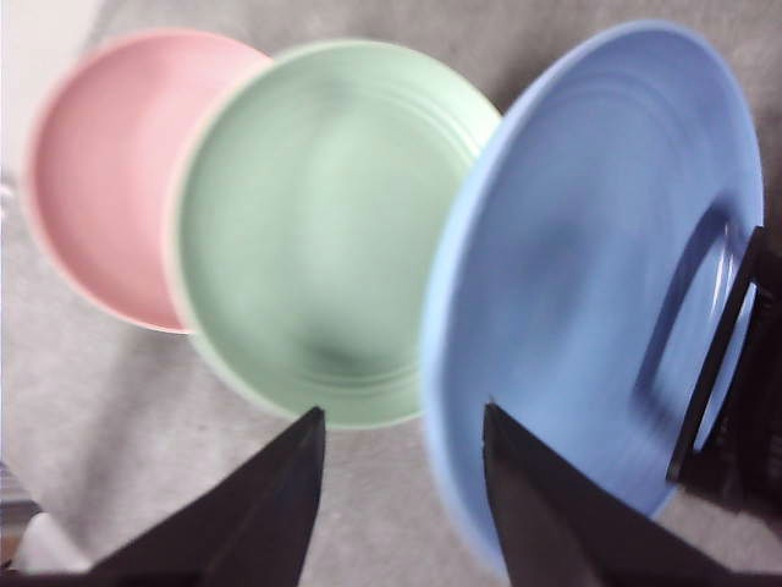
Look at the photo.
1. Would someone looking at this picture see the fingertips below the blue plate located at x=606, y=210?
Yes.
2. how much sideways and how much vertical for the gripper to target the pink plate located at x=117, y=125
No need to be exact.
19 cm left and 4 cm up to line up with the pink plate located at x=117, y=125.
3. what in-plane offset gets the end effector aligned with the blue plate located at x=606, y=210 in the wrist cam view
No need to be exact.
8 cm right and 2 cm up, then it's aligned.
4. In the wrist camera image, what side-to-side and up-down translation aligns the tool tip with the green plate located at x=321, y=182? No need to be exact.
Move 4 cm left and 2 cm up to align with the green plate located at x=321, y=182.
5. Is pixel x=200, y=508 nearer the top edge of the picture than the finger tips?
No.
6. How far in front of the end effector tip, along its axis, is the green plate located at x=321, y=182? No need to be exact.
Close to 20 cm.
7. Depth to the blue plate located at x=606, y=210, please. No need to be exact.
Approximately 21 cm.
